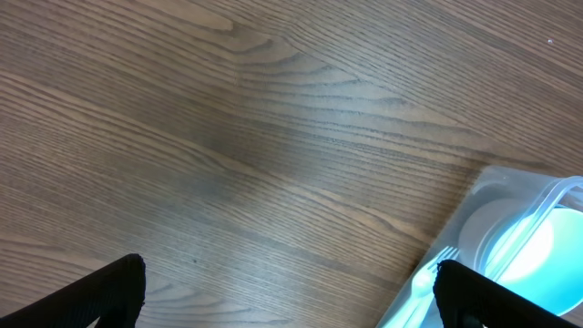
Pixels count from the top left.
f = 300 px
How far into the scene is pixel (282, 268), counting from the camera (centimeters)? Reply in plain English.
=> Pixel (282, 268) appears at a camera distance of 33.4 cm.
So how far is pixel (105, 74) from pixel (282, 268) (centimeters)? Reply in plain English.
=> The distance from pixel (105, 74) to pixel (282, 268) is 26.8 cm.
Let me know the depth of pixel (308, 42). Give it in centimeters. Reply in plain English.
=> The camera is separated from pixel (308, 42) by 28.3 cm.
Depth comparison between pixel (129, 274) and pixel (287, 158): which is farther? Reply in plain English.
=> Of pixel (129, 274) and pixel (287, 158), the one with the larger depth is pixel (287, 158).
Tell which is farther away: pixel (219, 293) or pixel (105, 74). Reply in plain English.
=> Measured from the camera, the farther of pixel (219, 293) and pixel (105, 74) is pixel (219, 293).
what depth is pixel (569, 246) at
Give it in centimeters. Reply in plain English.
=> The depth of pixel (569, 246) is 30.3 cm.
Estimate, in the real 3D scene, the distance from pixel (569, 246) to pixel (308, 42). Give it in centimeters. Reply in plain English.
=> A straight line from pixel (569, 246) to pixel (308, 42) would be 33.9 cm long.
